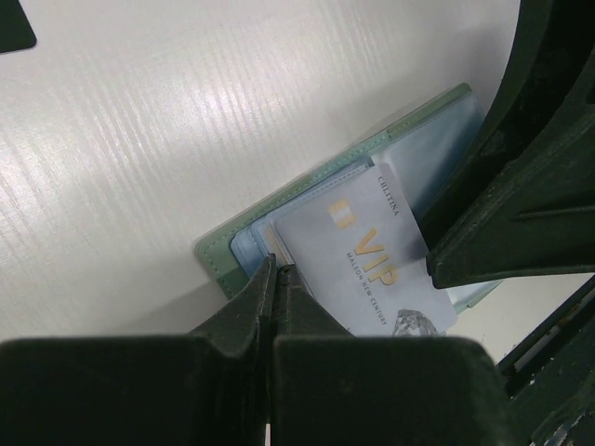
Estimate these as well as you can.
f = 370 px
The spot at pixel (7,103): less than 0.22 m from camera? Yep
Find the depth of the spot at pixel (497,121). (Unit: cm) The range from the camera to the spot at pixel (497,121) is 14.9 cm.
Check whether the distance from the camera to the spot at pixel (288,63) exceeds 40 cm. Nope
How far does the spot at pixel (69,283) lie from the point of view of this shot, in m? The depth of the spot at pixel (69,283) is 0.126 m.
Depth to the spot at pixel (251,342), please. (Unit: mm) From where the picture was taken, the spot at pixel (251,342) is about 71 mm away.
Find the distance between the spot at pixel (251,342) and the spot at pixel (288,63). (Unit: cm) Measured in 3D, the distance from the spot at pixel (251,342) to the spot at pixel (288,63) is 12.4 cm.
